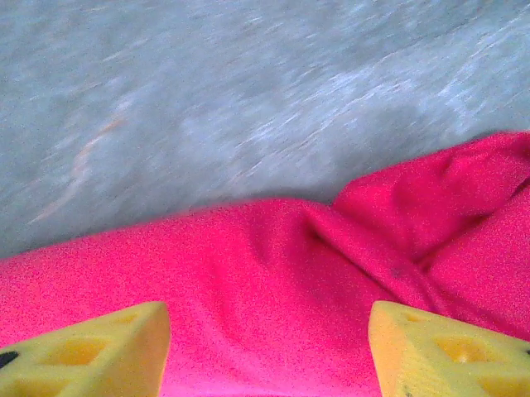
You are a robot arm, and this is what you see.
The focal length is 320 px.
find the forward offset of the red t-shirt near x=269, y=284 from the fingertips along the gripper's axis

Around 67 mm.

